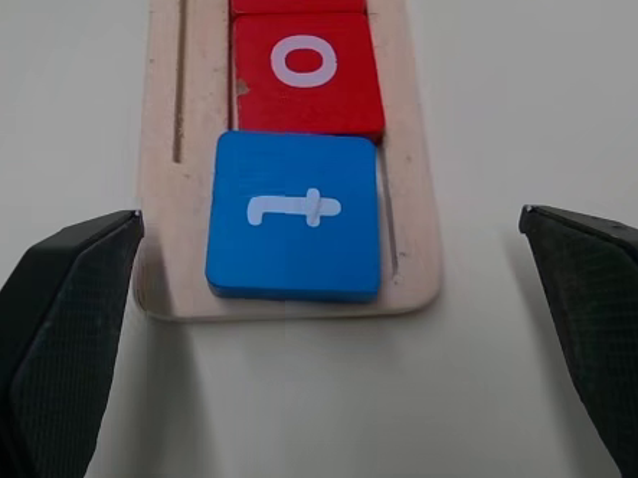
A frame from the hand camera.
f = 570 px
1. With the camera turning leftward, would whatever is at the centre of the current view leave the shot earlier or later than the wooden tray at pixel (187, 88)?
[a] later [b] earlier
b
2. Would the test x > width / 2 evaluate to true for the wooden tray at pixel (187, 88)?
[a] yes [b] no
b
